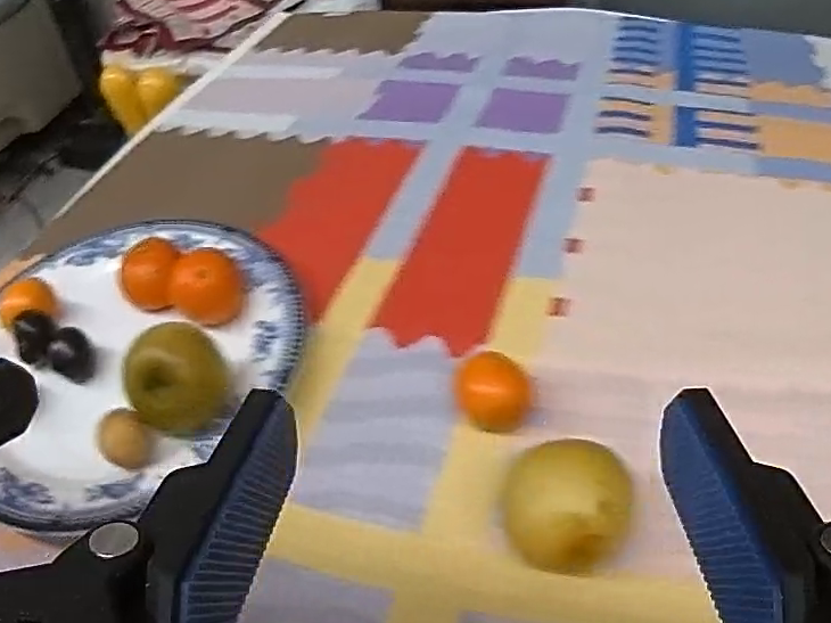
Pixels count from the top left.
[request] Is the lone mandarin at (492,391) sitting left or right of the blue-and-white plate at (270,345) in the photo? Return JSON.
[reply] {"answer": "right"}
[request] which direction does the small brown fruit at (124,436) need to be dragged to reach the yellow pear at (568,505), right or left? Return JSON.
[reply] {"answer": "right"}
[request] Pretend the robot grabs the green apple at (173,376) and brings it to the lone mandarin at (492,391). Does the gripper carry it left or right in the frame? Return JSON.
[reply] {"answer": "right"}
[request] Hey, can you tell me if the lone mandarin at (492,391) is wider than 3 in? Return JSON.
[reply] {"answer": false}
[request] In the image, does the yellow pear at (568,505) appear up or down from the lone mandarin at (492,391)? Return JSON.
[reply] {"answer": "down"}
